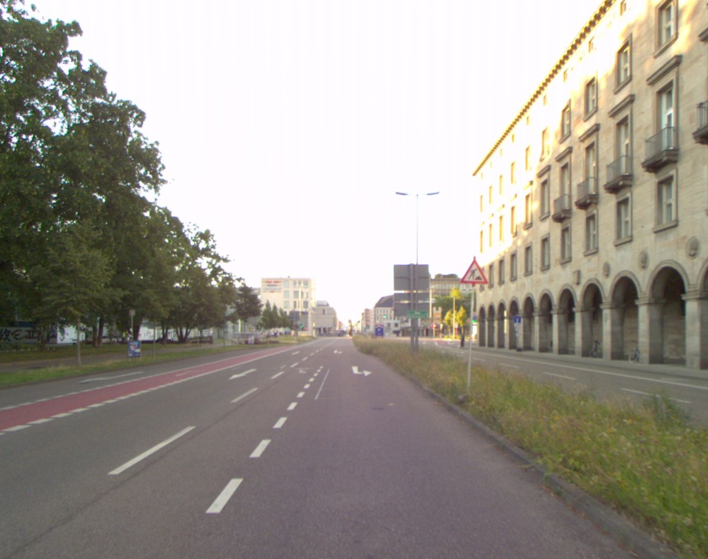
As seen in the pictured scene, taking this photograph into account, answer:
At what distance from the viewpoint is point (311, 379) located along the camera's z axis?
17.5 meters

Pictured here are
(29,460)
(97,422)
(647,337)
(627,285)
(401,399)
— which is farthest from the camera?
(627,285)

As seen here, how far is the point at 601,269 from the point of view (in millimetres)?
30286

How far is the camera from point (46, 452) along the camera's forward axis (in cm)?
717

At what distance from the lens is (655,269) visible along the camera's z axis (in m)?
25.0

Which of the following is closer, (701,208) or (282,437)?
(282,437)

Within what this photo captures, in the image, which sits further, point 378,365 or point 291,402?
point 378,365

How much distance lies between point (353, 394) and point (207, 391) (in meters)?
4.44

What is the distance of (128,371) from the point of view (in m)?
23.2

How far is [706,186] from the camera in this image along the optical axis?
21814 mm

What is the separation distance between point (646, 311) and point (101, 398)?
80.4 ft

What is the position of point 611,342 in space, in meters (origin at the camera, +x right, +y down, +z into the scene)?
(14.36, 3.66, 28.69)

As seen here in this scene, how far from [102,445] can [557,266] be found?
113ft

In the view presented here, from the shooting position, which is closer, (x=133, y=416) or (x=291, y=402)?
(x=133, y=416)

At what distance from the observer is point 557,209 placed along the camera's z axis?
36.0 meters

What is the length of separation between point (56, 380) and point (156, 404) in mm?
8716

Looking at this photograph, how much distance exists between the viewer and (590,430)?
6.44 m

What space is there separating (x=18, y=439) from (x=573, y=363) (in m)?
27.1

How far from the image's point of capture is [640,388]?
15.7 metres

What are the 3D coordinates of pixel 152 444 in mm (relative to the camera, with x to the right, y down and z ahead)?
(-3170, 2589, 7643)

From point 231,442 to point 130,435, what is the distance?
212 cm

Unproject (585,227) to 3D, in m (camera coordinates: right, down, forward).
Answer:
(14.30, -3.09, 32.69)

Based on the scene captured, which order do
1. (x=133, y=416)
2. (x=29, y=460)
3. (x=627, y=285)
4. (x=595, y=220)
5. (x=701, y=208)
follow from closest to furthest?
(x=29, y=460) → (x=133, y=416) → (x=701, y=208) → (x=627, y=285) → (x=595, y=220)
